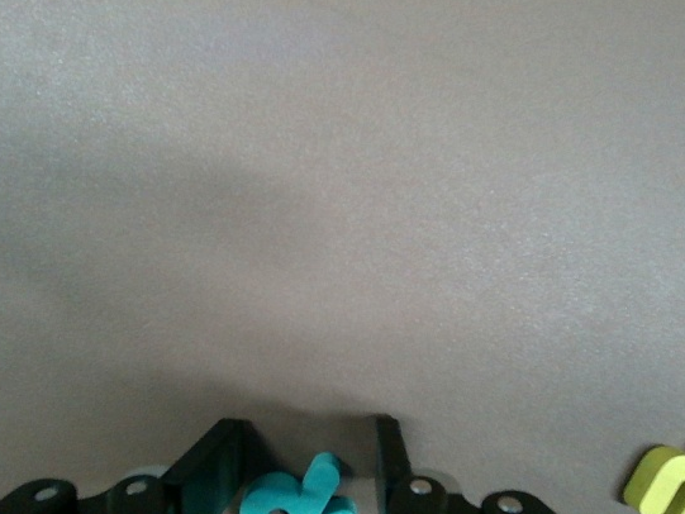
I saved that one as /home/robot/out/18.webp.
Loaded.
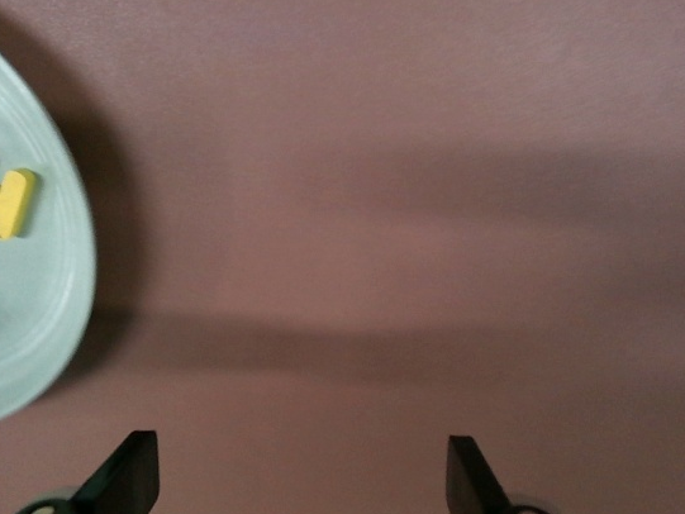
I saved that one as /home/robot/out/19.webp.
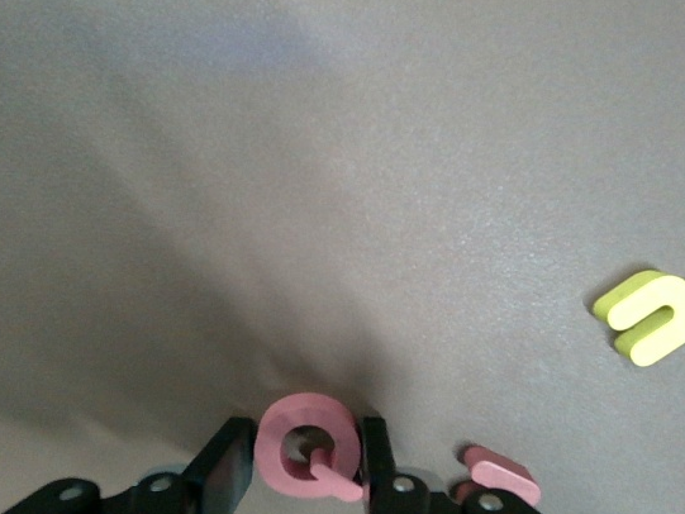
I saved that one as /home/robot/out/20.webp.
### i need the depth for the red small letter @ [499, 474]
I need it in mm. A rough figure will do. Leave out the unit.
150

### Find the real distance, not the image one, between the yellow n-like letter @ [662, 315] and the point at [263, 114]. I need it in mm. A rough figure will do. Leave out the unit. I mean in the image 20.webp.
128

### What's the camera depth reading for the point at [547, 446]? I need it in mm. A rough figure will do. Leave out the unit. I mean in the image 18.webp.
158

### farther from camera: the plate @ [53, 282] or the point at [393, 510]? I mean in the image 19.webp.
point at [393, 510]

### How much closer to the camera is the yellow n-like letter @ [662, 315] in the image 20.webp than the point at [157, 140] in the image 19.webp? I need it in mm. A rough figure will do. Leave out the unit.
66

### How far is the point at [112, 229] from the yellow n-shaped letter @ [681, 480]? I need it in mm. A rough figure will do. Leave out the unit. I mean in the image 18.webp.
192

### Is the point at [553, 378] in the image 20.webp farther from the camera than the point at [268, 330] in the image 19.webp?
no

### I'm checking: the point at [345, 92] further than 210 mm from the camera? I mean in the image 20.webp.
no

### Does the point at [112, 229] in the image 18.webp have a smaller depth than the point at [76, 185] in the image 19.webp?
yes

